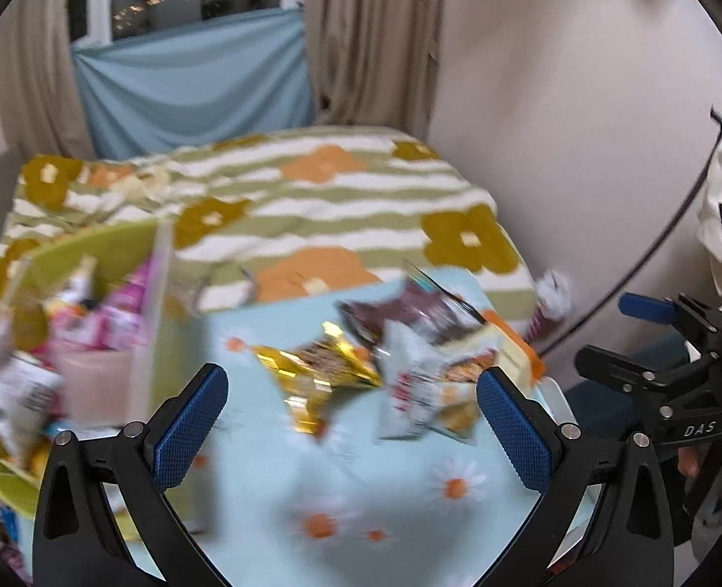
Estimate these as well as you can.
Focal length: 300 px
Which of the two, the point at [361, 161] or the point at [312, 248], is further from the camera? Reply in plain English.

My answer is the point at [361, 161].

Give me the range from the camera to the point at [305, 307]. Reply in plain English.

Maybe 35.8 cm.

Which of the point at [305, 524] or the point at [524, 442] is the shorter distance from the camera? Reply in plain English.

That would be the point at [524, 442].

